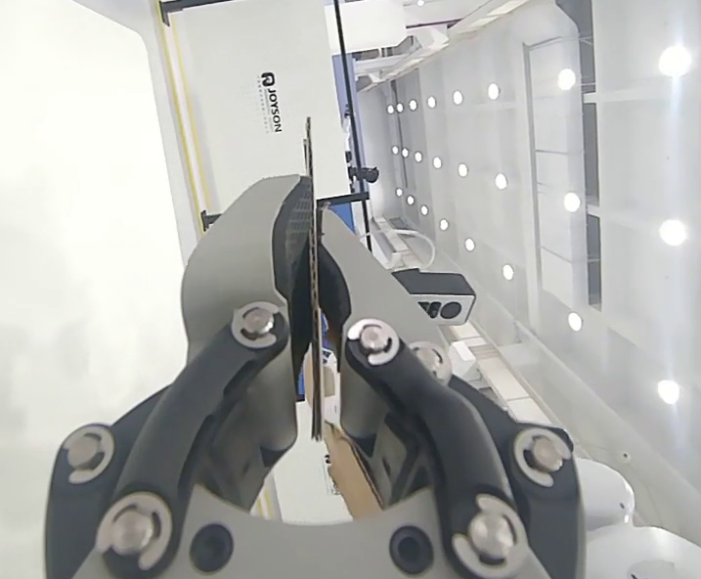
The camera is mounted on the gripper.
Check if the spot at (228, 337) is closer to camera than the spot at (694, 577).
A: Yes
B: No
A
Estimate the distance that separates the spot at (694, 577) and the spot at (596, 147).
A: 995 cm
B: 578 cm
B
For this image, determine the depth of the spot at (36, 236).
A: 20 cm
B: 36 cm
B
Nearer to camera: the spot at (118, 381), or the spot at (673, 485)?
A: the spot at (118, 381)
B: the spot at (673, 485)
A
